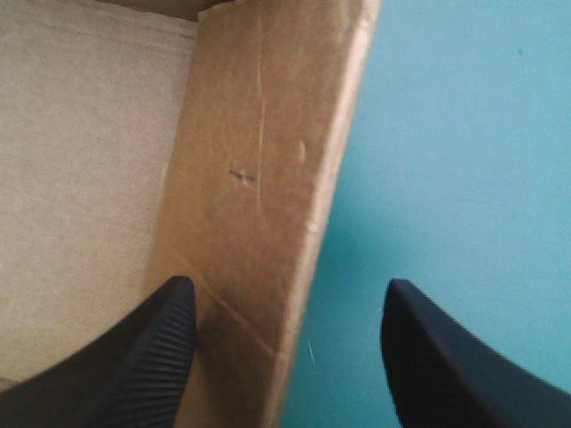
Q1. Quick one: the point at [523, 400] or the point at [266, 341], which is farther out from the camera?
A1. the point at [266, 341]

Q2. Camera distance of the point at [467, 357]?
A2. 8.2 cm

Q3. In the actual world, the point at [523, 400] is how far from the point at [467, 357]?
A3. 1.5 cm

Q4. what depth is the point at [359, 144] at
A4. 19.2 cm

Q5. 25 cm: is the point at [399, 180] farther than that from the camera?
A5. no

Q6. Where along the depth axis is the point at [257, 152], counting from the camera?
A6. 11.3 cm

